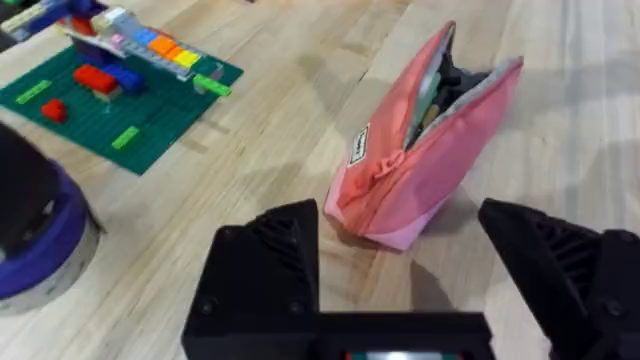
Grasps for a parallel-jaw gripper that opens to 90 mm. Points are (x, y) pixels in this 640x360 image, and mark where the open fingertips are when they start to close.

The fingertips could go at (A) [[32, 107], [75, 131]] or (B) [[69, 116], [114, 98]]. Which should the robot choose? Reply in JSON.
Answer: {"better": "A", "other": "finger_hits_object"}

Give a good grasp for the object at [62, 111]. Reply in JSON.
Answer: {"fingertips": [[32, 125], [83, 107]]}

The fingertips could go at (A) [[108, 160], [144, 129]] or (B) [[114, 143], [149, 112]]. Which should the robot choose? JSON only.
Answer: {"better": "A", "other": "finger_hits_object"}

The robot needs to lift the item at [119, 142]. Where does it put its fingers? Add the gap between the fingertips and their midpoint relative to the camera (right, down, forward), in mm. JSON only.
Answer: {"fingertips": [[114, 136], [142, 153]], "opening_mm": 31, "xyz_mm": [-162, -33, 312]}

